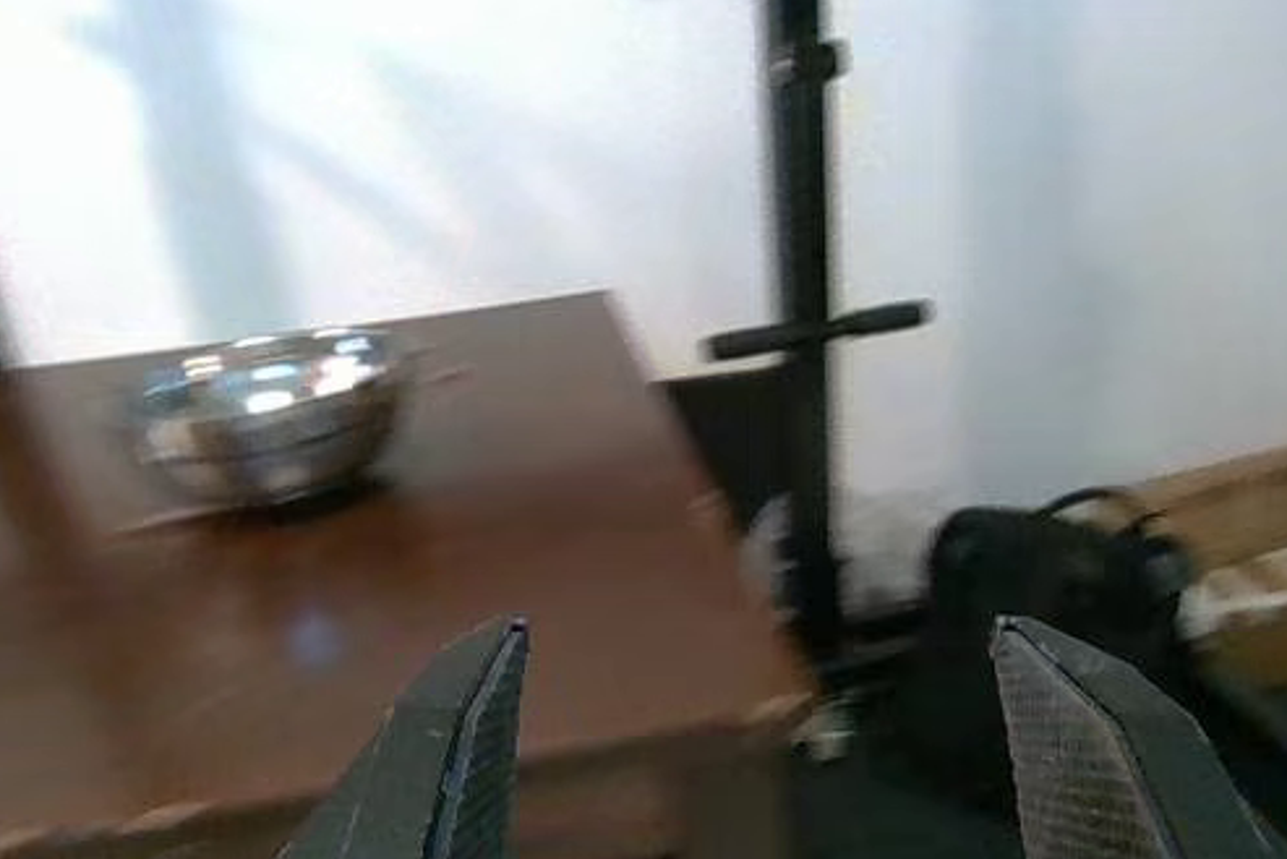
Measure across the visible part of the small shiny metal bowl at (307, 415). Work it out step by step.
Real span ≈ 12.8 cm
Edges: (135, 435), (402, 405)
Apparent span = √((402 − 135)² + (435 − 405)²) = 269 px
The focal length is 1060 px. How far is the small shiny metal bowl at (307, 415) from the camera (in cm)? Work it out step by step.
Depth = focal length × real span / apparent span = 1060 × 12.8 / 269 = 50.4 cm
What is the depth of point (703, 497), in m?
0.491
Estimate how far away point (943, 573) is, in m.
1.129
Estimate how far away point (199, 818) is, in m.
0.322
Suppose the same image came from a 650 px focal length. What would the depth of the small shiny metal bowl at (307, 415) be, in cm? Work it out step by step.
Depth = focal length × real span / apparent span = 650 × 12.8 / 269 = 30.9 cm
